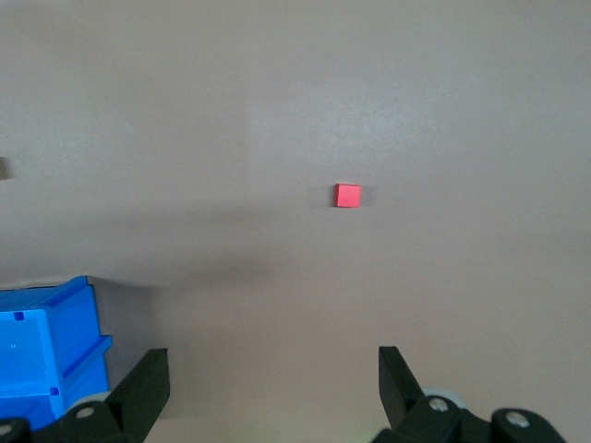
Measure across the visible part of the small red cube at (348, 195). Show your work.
True size ~ 4.1 cm
Opposite edges: (335, 195), (360, 195)
Apparent size = 360 - 335 = 25 px
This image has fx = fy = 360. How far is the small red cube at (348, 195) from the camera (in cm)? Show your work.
Distance = focal length * true size / apparent size = 360 * 4.1 / 25 = 59.0 cm
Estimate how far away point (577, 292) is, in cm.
64.6
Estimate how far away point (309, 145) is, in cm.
59.8
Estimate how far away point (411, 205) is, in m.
0.617
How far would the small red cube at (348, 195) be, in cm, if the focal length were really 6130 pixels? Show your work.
Distance = focal length * true size / apparent size = 6130 * 4.1 / 25 = 1005.3 cm
